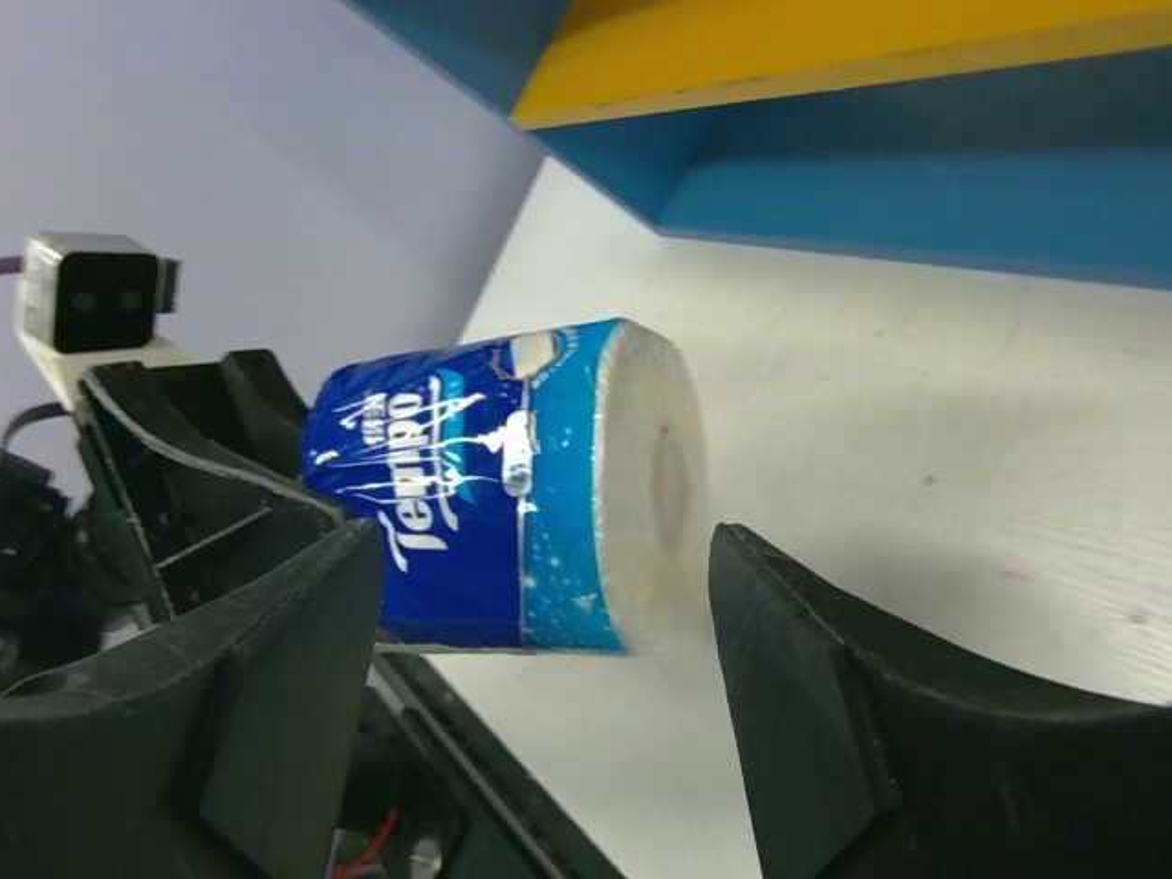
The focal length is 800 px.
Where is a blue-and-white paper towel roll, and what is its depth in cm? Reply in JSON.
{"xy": [515, 447], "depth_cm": 22.0}
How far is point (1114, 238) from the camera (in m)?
0.303
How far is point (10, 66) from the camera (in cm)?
59.9
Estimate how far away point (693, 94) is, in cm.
33.9
